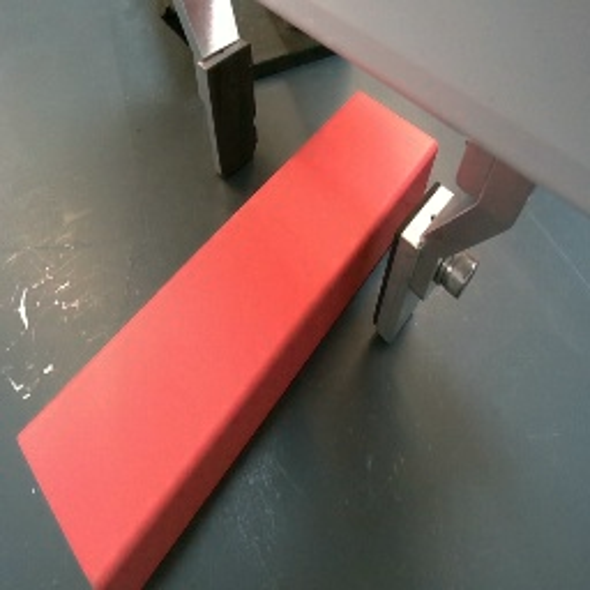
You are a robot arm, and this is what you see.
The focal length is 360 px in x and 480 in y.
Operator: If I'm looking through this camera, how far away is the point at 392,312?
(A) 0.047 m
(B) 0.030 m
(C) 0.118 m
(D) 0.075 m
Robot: (C)
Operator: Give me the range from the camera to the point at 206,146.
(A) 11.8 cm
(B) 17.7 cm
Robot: (B)
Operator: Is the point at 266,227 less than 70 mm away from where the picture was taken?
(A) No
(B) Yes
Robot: (A)
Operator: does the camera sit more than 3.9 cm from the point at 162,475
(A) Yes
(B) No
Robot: (A)
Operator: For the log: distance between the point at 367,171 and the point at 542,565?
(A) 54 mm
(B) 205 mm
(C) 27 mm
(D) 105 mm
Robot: (D)
